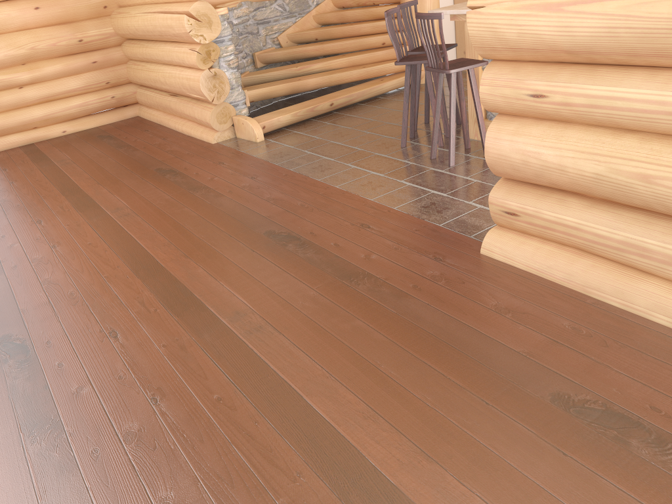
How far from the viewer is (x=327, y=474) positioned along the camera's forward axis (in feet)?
7.65

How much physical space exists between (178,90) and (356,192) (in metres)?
3.83

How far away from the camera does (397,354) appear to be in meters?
2.96

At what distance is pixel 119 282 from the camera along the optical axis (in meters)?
4.16

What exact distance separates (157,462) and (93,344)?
1.21m

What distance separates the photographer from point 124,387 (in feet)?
9.98

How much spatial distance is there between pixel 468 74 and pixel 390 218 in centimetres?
164

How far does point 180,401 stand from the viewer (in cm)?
287

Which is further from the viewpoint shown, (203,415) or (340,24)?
(340,24)

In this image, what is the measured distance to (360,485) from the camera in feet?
7.42

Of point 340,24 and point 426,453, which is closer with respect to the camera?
point 426,453

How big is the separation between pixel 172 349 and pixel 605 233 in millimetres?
2440

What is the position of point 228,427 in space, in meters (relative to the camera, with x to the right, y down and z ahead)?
(-0.49, 0.80, 2.66)

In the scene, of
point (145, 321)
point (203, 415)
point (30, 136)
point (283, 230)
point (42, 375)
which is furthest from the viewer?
point (30, 136)

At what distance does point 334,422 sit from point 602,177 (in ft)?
5.83

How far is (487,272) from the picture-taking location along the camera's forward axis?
3.56 m

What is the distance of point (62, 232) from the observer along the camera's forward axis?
17.2ft

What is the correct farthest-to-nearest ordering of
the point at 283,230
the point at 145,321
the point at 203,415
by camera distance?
the point at 283,230 → the point at 145,321 → the point at 203,415

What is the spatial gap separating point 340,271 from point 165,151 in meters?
4.31

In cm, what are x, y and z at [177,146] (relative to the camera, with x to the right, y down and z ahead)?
(-202, -134, 741)

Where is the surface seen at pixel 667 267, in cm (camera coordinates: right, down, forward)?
(161, 8, 283)

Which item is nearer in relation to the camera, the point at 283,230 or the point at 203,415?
the point at 203,415

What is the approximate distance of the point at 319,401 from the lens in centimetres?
273
